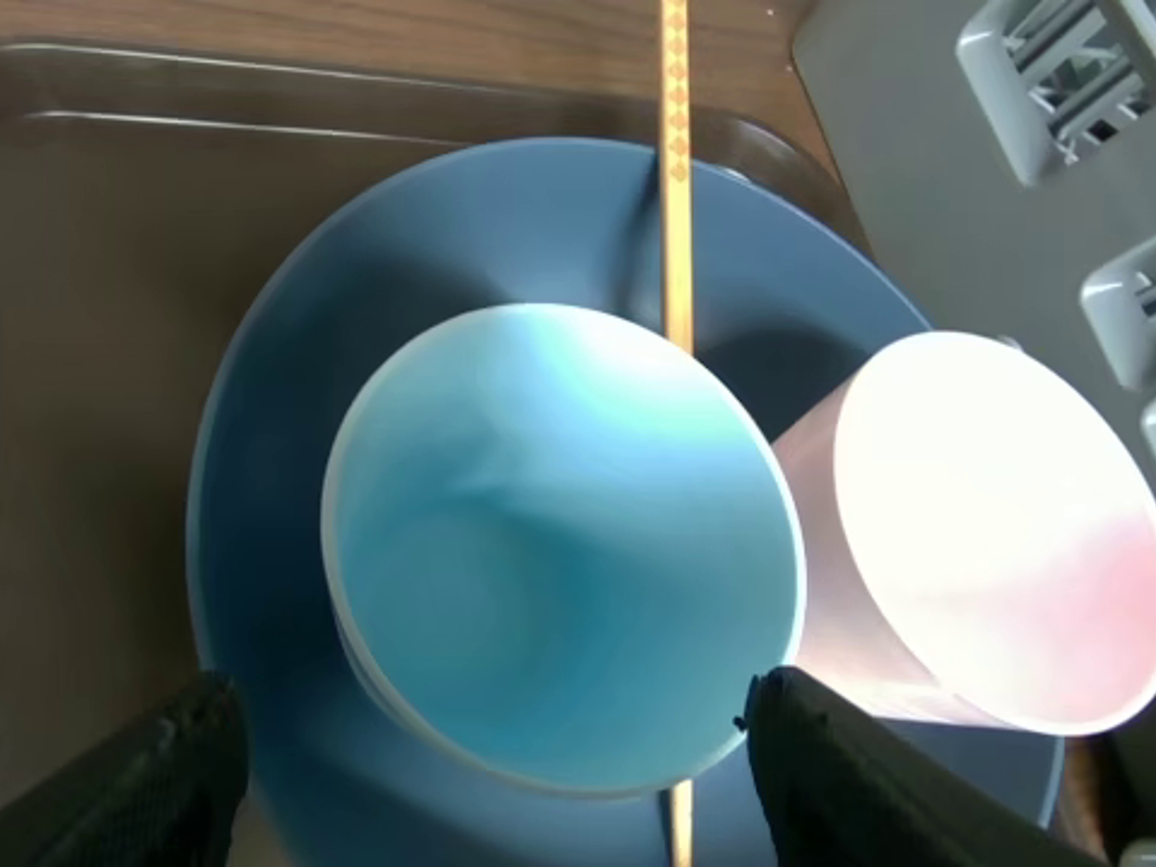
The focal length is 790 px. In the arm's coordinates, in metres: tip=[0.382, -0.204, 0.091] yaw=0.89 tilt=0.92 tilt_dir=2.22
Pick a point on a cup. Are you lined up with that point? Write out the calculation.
Cup: pixel (998, 603)
Where the gripper would land if lowered vertically: (461, 716)
Gap right in the image ≈ 0.119 m
Gap up in the image ≈ 0.027 m
Image right, in the arm's axes = (cos(yaw), sin(yaw)) = (cos(0.89), sin(0.89)) = (0.629, 0.777)
Image up, in the arm's axes = (-sin(yaw), cos(yaw)) = (-0.777, 0.629)
Move = gap right · image right + gap up · image up = 0.119 · (0.629, 0.777) + 0.027 · (-0.777, 0.629) = (0.054, 0.109) m
New position = tip + move = (0.382, -0.204) + (0.054, 0.109) = (0.436, -0.095) m
Length of the move = √(0.054² + 0.109²) = 0.122 m
Lined up (within 0.02 m)? 0.122 ≥ 0.02, so no
